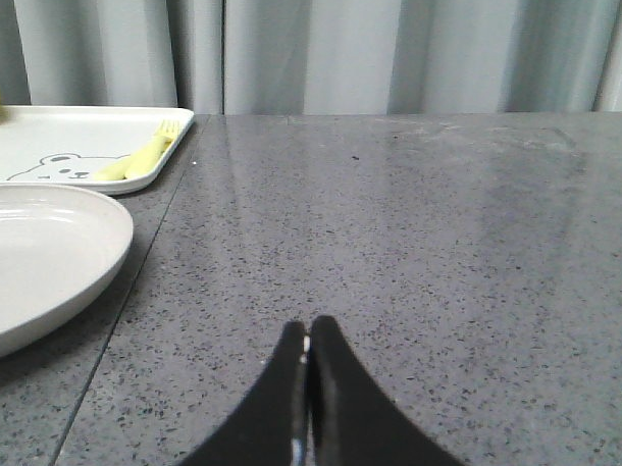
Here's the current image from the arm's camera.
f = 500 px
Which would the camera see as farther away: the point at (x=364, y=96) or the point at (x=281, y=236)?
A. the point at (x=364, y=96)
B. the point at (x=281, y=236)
A
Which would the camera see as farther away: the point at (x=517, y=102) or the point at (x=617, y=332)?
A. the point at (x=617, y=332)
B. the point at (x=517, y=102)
B
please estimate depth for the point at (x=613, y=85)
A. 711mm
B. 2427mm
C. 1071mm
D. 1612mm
A
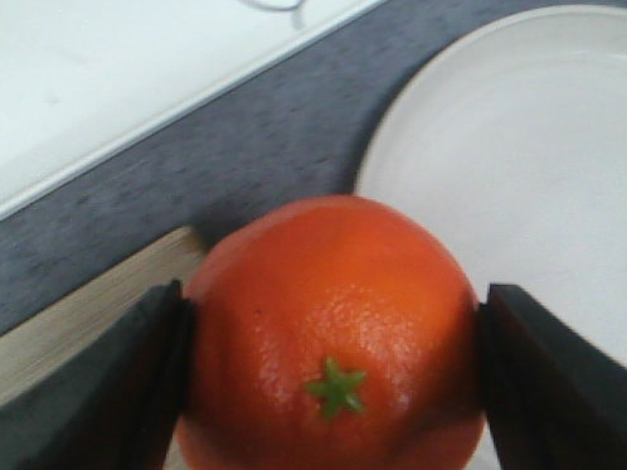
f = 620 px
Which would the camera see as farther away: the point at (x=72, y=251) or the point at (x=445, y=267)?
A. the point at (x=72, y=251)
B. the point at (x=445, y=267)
A
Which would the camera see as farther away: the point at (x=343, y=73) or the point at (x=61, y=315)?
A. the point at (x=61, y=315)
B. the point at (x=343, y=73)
B
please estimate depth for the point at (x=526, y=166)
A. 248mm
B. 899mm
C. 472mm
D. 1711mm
A
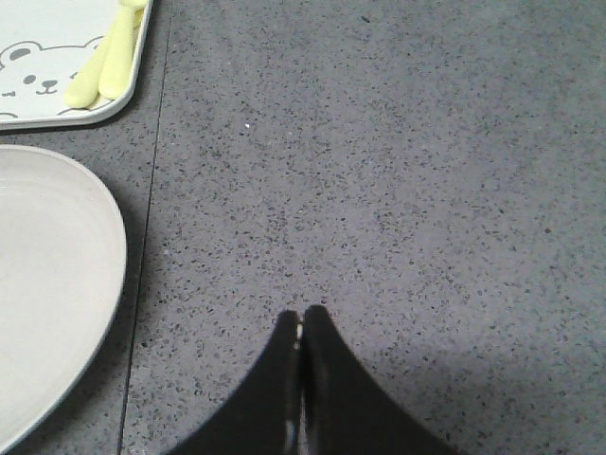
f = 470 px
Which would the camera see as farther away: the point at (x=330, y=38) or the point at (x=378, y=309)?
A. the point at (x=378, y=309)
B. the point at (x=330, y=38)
B
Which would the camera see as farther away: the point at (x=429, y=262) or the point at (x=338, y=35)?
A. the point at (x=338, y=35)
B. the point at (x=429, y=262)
A
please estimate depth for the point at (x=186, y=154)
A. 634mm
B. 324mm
B
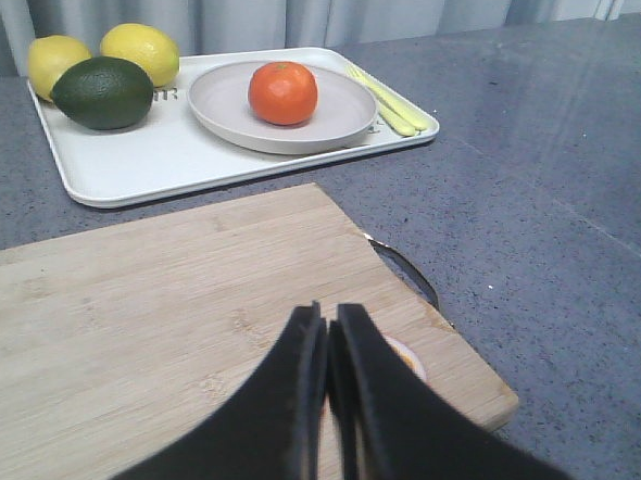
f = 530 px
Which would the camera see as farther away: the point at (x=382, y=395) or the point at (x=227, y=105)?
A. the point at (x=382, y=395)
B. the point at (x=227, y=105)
B
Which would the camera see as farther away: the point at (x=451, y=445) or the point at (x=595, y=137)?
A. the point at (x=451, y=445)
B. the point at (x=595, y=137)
B
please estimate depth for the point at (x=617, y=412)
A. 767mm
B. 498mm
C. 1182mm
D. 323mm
D
